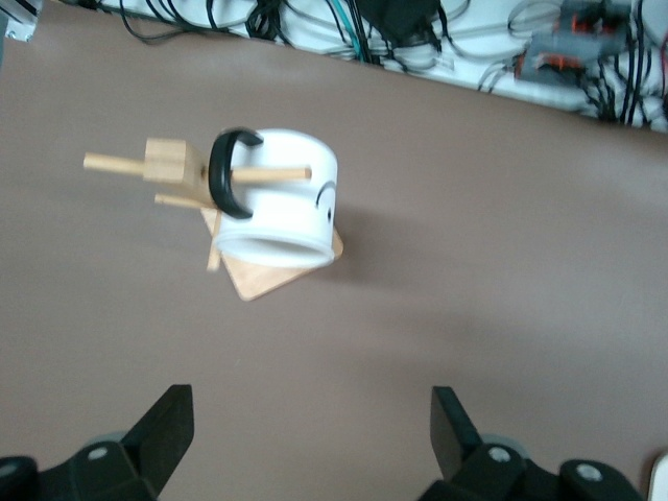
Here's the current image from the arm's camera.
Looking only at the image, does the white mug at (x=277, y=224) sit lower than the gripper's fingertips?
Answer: no
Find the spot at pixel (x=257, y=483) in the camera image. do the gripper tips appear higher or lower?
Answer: higher
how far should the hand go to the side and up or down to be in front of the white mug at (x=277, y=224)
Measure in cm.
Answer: 3.2 centimetres to the left; 7.2 centimetres up
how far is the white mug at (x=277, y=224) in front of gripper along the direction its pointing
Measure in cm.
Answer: approximately 12.6 centimetres
